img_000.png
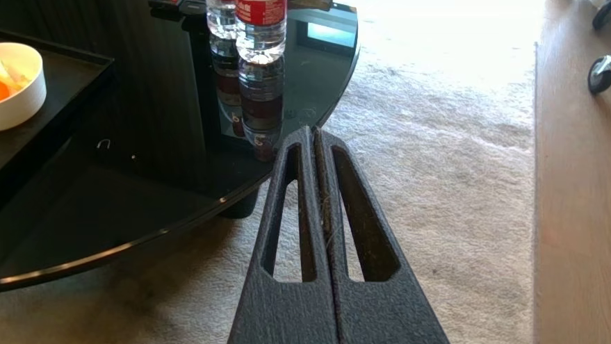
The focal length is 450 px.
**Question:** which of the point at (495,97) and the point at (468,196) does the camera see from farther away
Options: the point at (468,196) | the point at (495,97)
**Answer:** the point at (495,97)

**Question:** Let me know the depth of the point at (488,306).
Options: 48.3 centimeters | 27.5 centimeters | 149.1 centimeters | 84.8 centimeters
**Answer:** 84.8 centimeters

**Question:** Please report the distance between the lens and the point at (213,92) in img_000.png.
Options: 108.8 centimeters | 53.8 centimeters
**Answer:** 53.8 centimeters

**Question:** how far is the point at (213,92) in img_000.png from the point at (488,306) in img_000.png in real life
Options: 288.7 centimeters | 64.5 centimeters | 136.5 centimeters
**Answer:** 64.5 centimeters

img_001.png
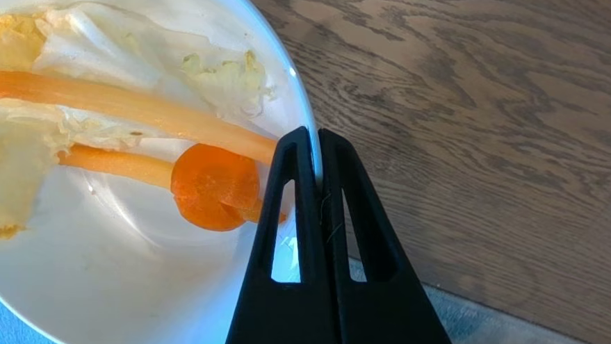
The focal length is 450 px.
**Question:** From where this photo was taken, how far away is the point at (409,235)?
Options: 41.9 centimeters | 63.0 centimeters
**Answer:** 63.0 centimeters

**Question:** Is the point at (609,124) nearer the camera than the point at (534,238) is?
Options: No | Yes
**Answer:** Yes

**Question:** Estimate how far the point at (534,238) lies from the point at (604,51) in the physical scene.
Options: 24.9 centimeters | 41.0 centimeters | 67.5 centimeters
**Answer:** 24.9 centimeters

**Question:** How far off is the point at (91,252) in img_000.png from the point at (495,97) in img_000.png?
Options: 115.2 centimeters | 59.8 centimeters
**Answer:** 115.2 centimeters

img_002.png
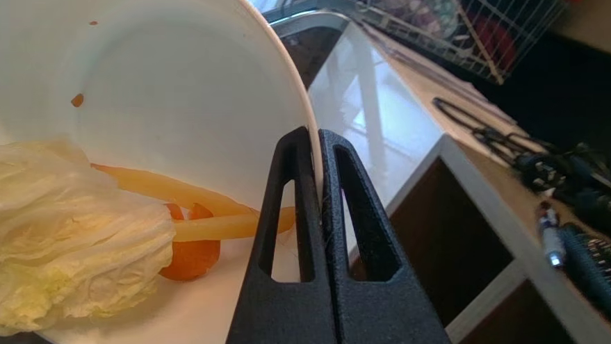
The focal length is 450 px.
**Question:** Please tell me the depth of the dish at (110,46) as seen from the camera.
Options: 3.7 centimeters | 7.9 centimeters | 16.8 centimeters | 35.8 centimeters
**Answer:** 16.8 centimeters

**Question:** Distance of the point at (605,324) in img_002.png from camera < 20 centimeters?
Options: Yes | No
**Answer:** No

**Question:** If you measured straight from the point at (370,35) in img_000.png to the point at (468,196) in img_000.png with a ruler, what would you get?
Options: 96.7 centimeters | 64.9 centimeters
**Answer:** 64.9 centimeters

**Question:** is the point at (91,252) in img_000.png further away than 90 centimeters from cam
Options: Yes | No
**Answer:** No

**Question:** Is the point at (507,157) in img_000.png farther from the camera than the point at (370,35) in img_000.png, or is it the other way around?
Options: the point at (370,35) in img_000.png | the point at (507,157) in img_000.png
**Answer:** the point at (370,35) in img_000.png

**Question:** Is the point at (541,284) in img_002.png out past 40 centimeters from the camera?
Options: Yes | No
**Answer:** No

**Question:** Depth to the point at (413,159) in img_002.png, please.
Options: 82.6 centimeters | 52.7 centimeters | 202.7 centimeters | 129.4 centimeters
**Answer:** 52.7 centimeters

